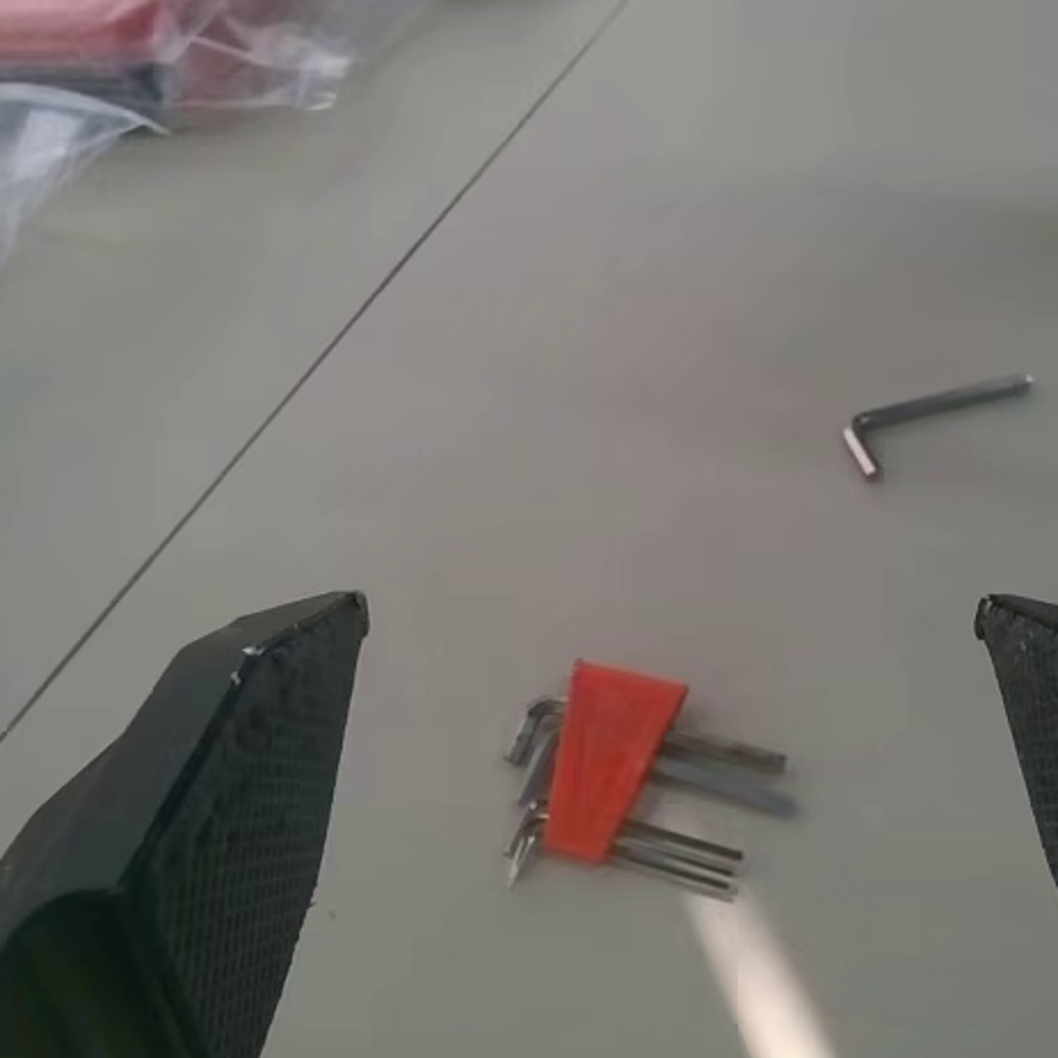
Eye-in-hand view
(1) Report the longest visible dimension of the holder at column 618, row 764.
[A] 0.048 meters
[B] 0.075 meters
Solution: [A]
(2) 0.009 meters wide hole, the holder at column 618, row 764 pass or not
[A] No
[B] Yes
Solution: [A]
